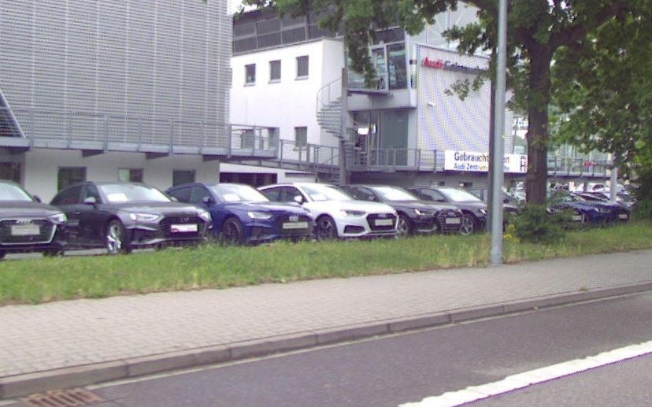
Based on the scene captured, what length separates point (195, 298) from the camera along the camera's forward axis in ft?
28.6

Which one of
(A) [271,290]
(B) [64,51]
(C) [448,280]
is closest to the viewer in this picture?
(A) [271,290]

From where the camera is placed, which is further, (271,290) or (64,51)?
(64,51)

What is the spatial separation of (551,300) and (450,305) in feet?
5.91

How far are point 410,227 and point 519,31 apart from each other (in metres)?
4.98

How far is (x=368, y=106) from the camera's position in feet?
142

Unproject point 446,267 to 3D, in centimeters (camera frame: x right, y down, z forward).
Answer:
(186, 95, 1237)

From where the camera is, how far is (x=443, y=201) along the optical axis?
1888cm

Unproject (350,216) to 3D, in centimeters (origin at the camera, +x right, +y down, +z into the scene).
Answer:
(49, 27, 1645)

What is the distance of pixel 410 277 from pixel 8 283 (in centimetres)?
538

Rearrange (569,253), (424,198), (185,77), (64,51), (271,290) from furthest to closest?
(185,77), (64,51), (424,198), (569,253), (271,290)

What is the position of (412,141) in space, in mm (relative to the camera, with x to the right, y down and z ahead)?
(4532, -3198, 41749)

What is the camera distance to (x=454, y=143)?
4369 centimetres

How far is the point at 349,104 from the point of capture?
1752 inches

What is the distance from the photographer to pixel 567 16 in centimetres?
1690

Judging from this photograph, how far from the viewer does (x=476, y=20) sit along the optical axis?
18.2 meters

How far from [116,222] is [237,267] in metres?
3.83

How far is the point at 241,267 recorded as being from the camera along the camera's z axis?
1050cm

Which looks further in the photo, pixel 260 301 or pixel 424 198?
pixel 424 198

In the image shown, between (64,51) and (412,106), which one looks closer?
(64,51)

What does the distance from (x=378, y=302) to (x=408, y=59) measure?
33.2 m

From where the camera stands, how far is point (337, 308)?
8642 millimetres

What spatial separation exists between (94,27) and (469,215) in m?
16.4
